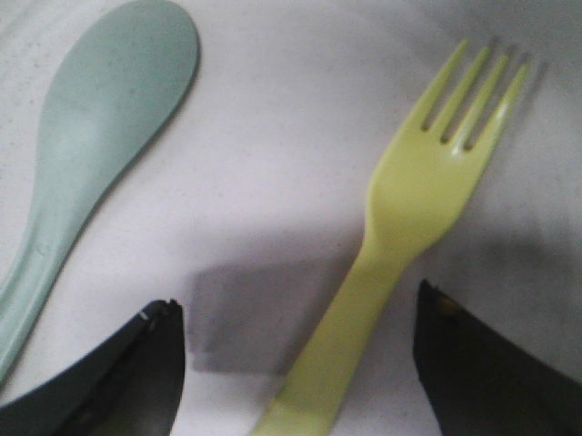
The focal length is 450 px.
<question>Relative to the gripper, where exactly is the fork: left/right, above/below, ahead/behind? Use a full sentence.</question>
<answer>Expressed in the hand's own frame, the displacement to the fork is 3.5 cm right, 3.6 cm up and 1.9 cm forward.</answer>
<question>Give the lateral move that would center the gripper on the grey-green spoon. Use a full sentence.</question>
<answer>The TCP must translate sideways to align with the grey-green spoon, by 5.1 cm left.</answer>
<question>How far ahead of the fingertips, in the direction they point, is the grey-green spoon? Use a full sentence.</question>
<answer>For the fingertips to be even with the grey-green spoon, the arm must advance 3.7 cm.</answer>
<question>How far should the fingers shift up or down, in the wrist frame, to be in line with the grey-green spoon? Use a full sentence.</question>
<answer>Viewed through the wrist-mounted camera, the grey-green spoon is displaced vertically from the gripper's boresight by 6.0 cm up.</answer>
